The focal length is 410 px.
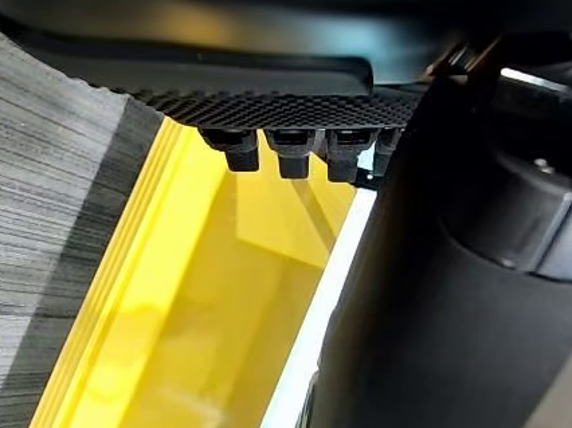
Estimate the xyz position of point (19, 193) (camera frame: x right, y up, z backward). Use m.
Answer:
(-0.364, 0.028, -0.595)

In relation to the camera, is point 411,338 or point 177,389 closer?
point 411,338

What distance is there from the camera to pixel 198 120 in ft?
0.337

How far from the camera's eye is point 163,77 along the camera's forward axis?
62 millimetres

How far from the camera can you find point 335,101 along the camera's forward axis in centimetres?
8.3

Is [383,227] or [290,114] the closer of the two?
[383,227]

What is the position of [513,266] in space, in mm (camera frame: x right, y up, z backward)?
(30, -7, -50)

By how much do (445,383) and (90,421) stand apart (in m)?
0.627

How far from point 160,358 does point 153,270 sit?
15.1cm

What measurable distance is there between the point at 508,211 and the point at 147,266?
0.547m

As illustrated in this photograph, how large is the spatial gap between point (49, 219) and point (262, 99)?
0.645 m

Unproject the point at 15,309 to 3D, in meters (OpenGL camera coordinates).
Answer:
(-0.397, -0.141, -0.642)

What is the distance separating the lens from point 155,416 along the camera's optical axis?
650mm

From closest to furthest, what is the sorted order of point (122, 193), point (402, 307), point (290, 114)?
point (402, 307)
point (290, 114)
point (122, 193)

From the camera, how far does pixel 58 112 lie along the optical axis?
0.593 meters

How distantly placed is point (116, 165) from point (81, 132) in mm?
75

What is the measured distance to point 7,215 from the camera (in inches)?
23.35

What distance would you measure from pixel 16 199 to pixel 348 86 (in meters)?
0.653

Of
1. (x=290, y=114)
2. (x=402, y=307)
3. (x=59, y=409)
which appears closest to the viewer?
(x=402, y=307)

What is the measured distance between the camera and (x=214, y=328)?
682mm

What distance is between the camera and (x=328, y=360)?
0.078 metres

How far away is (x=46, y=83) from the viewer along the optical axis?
0.572 meters

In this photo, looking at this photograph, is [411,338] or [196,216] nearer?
[411,338]
